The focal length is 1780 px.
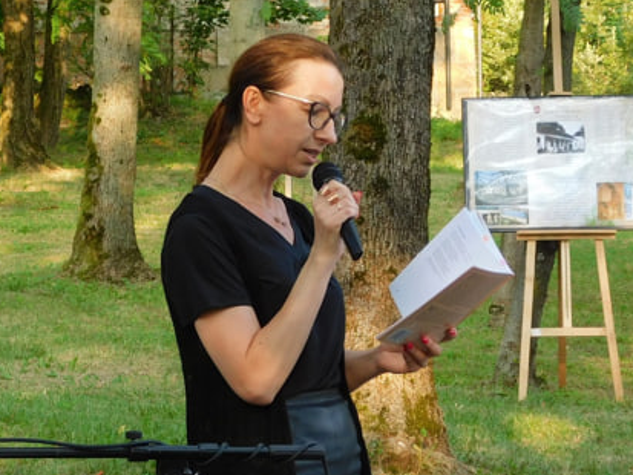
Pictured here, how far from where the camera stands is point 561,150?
14.6 metres

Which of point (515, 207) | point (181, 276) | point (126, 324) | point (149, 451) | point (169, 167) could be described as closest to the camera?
point (149, 451)

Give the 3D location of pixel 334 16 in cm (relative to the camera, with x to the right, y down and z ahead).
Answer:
(11, -129, 1041)

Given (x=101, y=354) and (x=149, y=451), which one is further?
(x=101, y=354)

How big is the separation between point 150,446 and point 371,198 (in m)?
7.38

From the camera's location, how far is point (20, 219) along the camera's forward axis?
1150 inches

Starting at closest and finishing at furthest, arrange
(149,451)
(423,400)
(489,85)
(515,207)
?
1. (149,451)
2. (423,400)
3. (515,207)
4. (489,85)

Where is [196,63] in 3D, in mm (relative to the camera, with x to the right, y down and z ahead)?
(-2955, -4298, 44213)

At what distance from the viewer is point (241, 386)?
11.8 ft

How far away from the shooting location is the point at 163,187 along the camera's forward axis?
34.0 metres

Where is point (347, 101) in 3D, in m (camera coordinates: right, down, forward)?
(0.18, -0.78, 10.32)

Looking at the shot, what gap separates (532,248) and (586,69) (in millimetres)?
31085

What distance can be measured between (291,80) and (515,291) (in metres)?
12.1

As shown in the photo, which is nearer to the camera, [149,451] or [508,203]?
[149,451]

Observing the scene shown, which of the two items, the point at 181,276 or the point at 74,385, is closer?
the point at 181,276

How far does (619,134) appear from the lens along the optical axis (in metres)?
14.7

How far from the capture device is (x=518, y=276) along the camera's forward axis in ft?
51.4

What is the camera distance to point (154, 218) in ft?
98.9

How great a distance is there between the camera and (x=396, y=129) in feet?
34.0

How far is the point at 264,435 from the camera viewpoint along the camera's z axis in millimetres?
3662

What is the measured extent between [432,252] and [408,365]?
268 mm

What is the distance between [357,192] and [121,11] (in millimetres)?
11763

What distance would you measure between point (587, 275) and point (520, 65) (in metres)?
8.40
